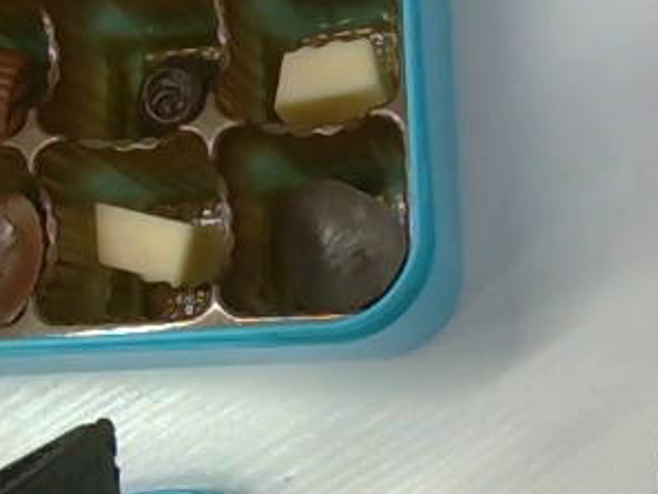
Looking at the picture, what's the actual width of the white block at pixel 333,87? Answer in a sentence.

The white block at pixel 333,87 has a width of 2.6 centimetres.

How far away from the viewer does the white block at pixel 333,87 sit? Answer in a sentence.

The z-distance from the camera to the white block at pixel 333,87 is 22.6 centimetres.

